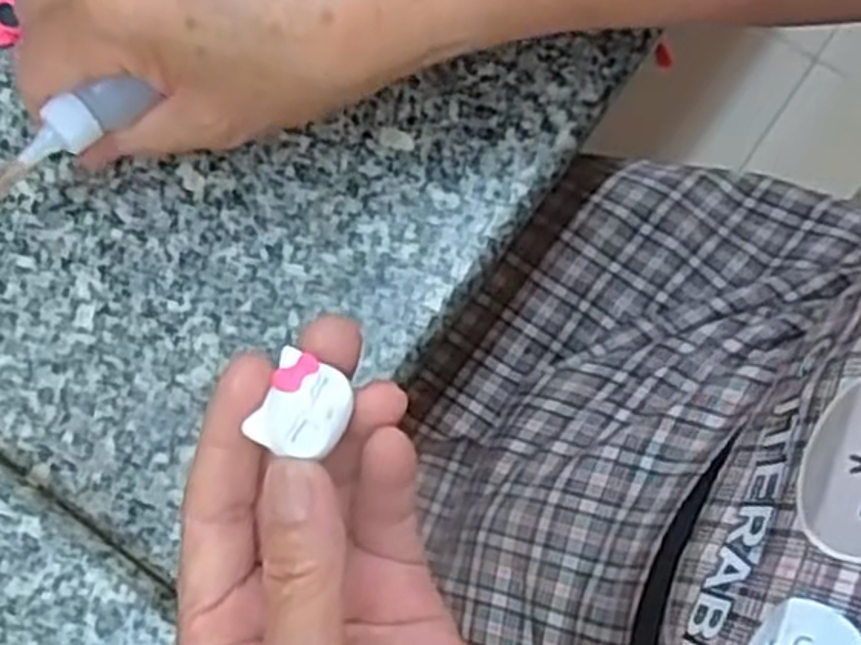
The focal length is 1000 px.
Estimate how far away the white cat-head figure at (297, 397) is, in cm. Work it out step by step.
Opposite edges: (328, 363), (276, 458)
Real size ≈ 2.6 cm
Size in the image = √((328 - 276)² + (458 - 363)²) = 108 px
Depth = focal length × real size / size in the image = 1000 × 2.6 / 108 = 24.1 cm
